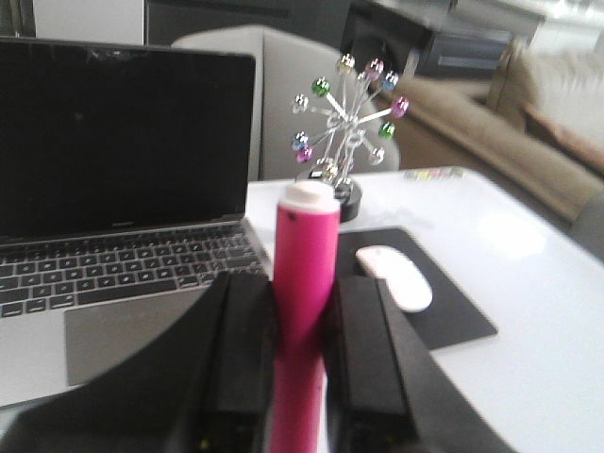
the point at (533, 102) camera depth (centimetres) = 155.6
spatial distance the point at (512, 234) to the point at (39, 41) (centimetres) = 68.0
the point at (39, 41) observed depth (centimetres) = 43.9
